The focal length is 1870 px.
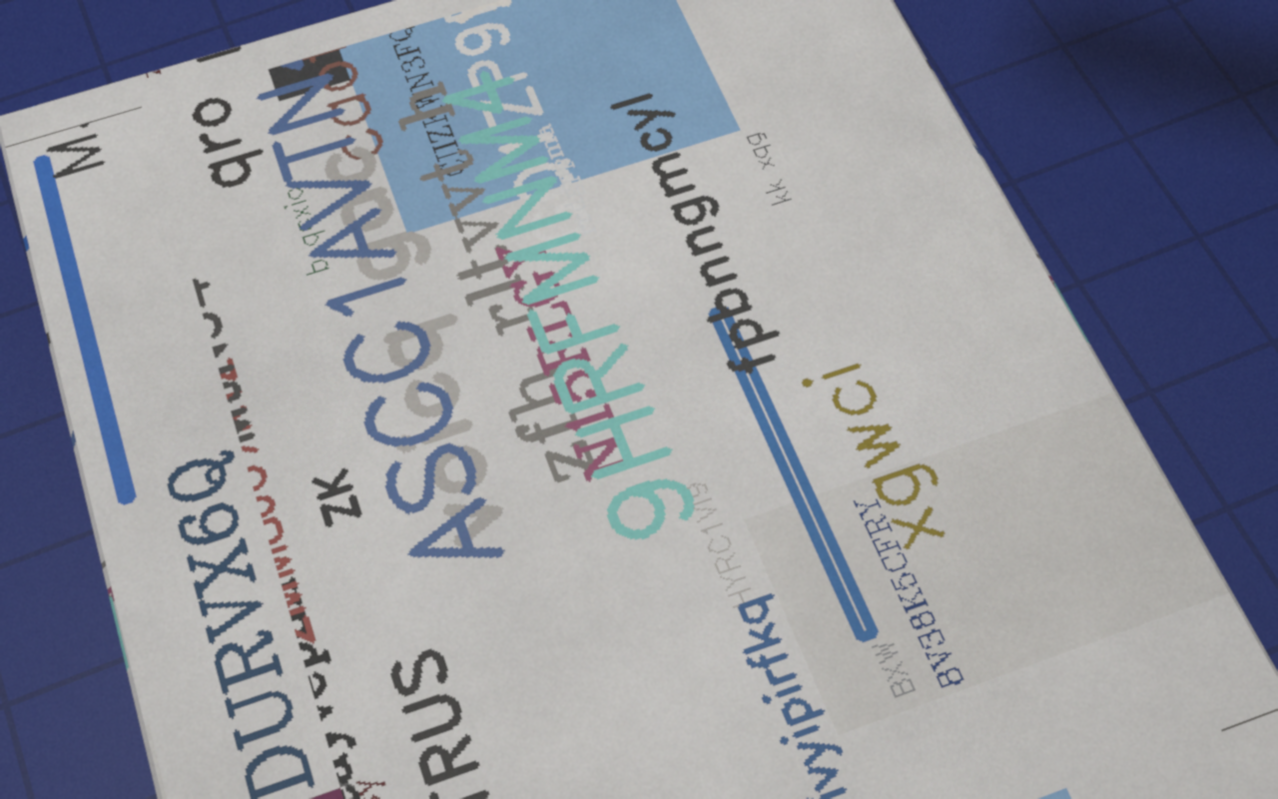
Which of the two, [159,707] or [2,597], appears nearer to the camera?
[159,707]

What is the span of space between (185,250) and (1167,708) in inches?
6.97

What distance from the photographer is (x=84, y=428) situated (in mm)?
304

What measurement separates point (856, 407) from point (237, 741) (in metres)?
0.109

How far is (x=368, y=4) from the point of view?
0.403 meters

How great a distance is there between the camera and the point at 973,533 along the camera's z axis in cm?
29.0

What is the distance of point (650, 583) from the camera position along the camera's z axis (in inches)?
11.31

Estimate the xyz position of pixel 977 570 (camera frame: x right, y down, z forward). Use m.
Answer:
(0.052, 0.026, 0.287)

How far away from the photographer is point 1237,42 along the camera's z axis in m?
0.391

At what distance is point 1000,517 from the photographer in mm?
291

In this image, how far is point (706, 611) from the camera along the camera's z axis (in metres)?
0.285

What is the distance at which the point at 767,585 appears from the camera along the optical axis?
0.287m

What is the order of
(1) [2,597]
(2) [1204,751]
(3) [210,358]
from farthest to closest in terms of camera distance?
(1) [2,597] > (3) [210,358] > (2) [1204,751]

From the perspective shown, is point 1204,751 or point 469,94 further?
point 469,94

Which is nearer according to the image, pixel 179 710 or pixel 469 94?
pixel 179 710

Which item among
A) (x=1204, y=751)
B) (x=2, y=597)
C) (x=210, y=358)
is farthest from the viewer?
(x=2, y=597)

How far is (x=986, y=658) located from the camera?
280mm

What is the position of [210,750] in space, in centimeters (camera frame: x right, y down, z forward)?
(-6.3, 5.2, 27.6)

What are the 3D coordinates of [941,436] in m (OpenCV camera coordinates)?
(0.048, 0.006, 0.299)

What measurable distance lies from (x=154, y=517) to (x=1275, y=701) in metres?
0.173

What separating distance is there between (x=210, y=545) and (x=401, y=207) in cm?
6.9

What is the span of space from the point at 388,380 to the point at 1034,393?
0.344 ft

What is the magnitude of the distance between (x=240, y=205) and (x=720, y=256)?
0.276 ft
